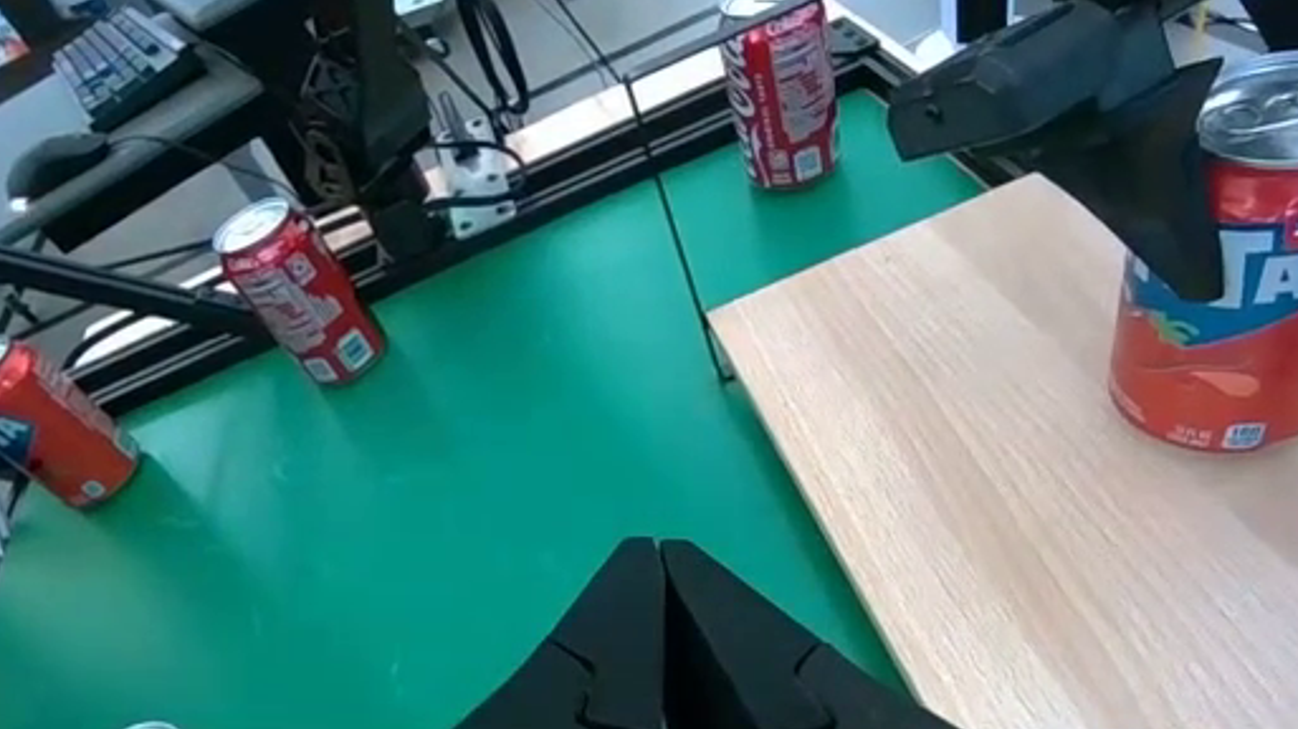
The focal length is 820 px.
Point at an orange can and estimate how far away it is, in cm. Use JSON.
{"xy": [1238, 259], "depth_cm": 23.4}
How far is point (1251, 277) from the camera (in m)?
0.236
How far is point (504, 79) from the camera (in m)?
2.458
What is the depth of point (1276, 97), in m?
0.230
